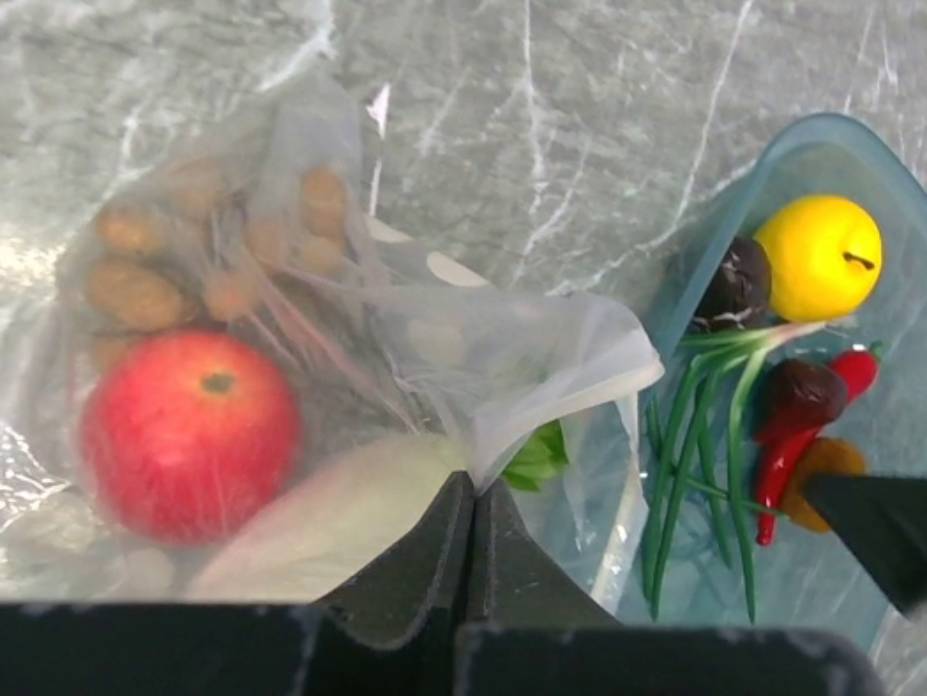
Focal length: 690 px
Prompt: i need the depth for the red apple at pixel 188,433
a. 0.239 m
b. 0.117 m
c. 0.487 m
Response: a.

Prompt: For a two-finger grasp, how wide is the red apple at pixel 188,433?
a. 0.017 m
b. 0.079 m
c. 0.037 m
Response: b.

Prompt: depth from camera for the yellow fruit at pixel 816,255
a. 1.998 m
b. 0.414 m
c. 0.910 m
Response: b.

